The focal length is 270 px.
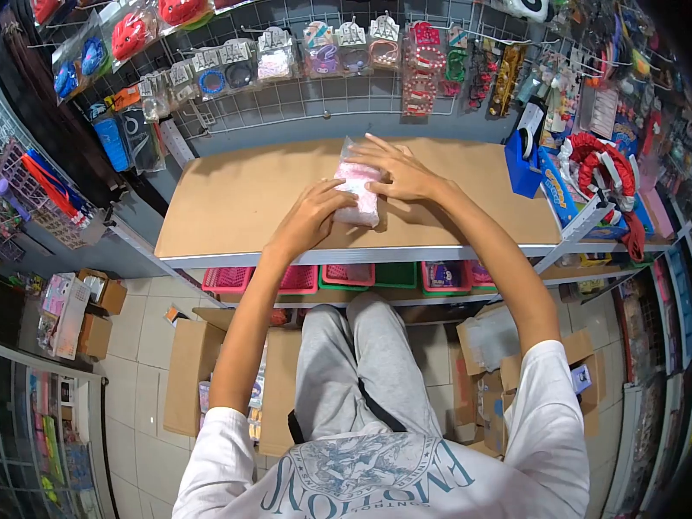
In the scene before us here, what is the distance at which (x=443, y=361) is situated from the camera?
104.9 centimetres

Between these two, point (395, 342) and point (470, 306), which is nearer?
point (395, 342)

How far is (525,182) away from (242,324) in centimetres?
58.9

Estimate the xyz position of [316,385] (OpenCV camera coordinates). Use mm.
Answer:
(-61, 272, 531)

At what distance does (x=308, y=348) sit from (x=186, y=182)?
0.509 metres

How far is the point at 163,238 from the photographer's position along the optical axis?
478 mm

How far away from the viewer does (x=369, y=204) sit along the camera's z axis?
0.436 metres

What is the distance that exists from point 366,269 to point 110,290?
1403 millimetres

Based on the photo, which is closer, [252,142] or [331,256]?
[331,256]

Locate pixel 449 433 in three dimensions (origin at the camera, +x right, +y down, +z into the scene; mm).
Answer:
(461, 737, 901)

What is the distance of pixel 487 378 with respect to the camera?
29.98 inches

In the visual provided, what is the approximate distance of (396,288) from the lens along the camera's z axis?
688mm

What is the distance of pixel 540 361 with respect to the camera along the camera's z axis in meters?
0.225

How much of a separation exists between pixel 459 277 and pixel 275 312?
2.039 feet

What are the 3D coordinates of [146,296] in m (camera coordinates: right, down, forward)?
(-1.106, 0.206, 1.172)

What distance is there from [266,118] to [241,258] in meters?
0.340

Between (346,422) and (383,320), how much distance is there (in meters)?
0.243

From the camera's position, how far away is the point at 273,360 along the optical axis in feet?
2.621

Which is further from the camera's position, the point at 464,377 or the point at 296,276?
the point at 464,377

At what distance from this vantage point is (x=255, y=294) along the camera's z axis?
1.175ft

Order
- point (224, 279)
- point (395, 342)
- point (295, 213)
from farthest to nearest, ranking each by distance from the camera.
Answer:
point (224, 279) > point (395, 342) > point (295, 213)

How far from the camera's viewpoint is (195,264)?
475 mm

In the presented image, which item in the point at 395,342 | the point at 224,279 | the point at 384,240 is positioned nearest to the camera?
the point at 384,240
